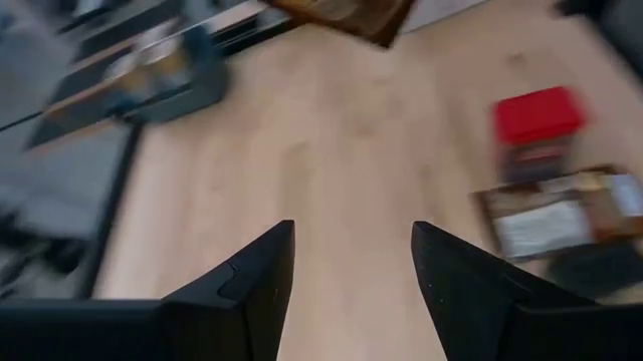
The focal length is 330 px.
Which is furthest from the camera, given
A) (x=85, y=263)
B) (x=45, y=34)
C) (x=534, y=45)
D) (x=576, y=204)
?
(x=45, y=34)

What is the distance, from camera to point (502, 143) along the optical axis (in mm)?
281

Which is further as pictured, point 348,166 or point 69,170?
point 69,170

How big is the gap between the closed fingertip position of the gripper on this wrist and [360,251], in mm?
254

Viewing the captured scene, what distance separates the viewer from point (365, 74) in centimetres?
48.7

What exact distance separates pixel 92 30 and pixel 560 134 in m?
4.362

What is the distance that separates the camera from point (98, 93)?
2.663 m

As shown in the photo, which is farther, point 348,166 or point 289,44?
point 289,44

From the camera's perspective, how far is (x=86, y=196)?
206.6cm

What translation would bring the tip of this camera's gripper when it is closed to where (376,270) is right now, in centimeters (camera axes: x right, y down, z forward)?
(4.4, 7.2, 23.0)

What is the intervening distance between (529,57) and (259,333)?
0.464 metres

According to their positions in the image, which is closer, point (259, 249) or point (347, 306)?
point (259, 249)

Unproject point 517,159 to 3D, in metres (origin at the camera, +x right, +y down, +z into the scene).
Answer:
(0.176, -0.021, 0.293)

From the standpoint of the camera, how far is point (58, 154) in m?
2.438

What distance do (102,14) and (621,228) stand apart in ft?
14.670

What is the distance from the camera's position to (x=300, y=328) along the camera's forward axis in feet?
1.108

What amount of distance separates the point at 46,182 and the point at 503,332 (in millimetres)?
3043

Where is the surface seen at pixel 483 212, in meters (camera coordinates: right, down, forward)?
(0.161, 0.029, 0.327)

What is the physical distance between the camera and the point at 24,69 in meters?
3.532

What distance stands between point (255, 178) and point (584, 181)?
14.79 inches

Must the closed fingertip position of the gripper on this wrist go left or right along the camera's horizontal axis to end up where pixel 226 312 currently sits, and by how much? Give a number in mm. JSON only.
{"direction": "left", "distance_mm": 26}

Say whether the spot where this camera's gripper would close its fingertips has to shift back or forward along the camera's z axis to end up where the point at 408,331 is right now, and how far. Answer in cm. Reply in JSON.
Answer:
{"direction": "forward", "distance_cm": 19.1}

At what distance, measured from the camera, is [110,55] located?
2.916 m

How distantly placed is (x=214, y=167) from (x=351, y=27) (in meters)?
0.385

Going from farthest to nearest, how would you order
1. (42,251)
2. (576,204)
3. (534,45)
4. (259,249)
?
(42,251) > (534,45) > (576,204) > (259,249)

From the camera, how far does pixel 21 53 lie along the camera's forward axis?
3819 millimetres

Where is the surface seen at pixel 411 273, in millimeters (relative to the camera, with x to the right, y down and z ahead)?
(87, 90, 325)
